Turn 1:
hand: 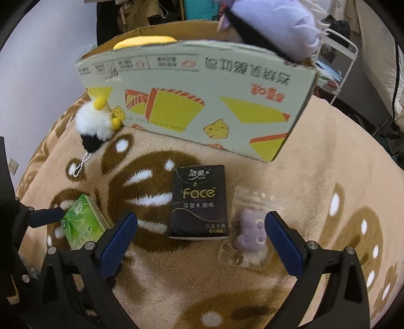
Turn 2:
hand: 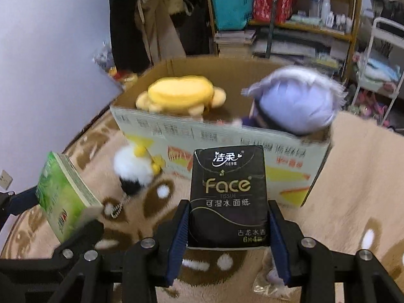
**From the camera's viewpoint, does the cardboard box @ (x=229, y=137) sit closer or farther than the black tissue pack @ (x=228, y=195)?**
farther

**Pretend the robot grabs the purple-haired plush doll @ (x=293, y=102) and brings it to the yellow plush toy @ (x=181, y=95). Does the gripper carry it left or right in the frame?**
left

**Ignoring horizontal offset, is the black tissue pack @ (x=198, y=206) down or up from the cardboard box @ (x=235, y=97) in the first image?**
down

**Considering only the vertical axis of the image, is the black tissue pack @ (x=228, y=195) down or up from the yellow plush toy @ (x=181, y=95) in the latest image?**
down

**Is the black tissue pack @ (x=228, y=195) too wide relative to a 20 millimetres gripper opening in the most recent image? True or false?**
true

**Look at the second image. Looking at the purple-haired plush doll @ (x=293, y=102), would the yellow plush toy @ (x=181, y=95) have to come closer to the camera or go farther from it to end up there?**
closer

